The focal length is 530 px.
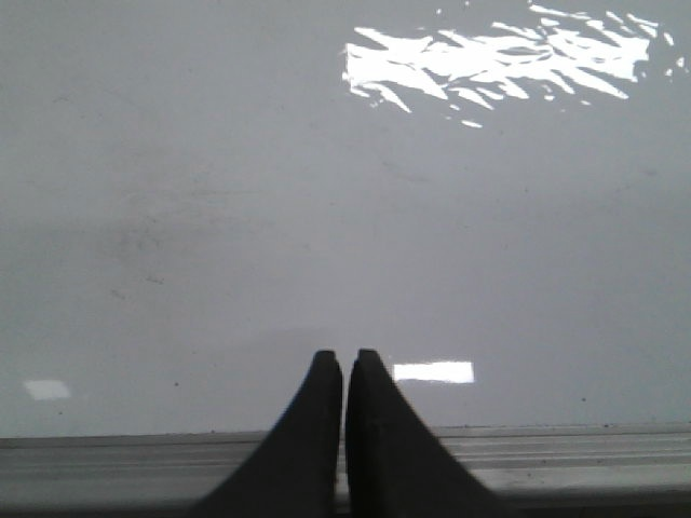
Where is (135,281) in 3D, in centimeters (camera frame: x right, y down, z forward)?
(-7.0, 1.4, 17.7)

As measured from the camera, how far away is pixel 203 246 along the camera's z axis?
178 mm

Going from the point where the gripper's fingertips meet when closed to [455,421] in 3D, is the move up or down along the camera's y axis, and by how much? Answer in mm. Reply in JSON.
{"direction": "down", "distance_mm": 25}

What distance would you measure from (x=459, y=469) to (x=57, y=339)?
0.491 ft

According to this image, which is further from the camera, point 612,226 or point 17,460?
point 612,226

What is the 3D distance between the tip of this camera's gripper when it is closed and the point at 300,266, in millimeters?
67

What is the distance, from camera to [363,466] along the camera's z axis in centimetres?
8.1

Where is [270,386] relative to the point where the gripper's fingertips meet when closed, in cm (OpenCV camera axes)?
(-2.4, 1.5, 5.5)

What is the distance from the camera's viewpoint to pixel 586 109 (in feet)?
0.59

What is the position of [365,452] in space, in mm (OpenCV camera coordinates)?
(3, 32, 79)

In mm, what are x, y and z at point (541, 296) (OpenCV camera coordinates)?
(64, 19, 176)

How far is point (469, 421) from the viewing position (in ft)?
0.55

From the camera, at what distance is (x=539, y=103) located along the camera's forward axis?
18.1 cm

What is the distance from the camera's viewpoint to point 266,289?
0.18m

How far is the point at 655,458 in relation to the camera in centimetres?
15.9

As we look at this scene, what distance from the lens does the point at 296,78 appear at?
0.606 ft

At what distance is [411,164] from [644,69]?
86 millimetres

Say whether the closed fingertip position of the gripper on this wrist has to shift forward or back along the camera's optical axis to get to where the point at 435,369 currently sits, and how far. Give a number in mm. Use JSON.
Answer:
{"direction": "forward", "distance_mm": 57}

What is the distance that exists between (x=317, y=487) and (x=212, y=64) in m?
0.16

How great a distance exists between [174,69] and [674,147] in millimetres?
172

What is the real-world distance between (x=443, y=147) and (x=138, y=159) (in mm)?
104

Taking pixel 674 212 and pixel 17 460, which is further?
pixel 674 212

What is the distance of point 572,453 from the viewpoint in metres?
0.16

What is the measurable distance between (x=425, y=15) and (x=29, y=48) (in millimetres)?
137
